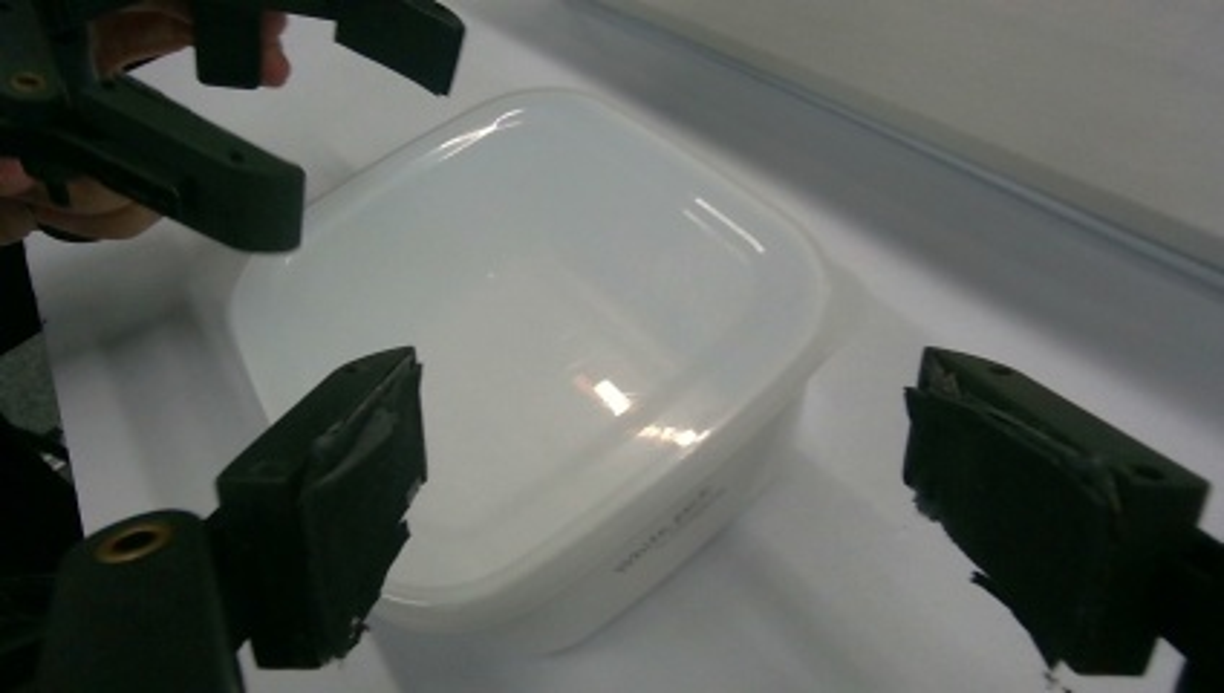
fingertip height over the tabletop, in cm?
About 7 centimeters.
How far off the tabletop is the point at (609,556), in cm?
About 0 centimeters.
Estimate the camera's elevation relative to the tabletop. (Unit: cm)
About 16 centimeters.
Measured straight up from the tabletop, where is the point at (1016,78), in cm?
About 2 centimeters.
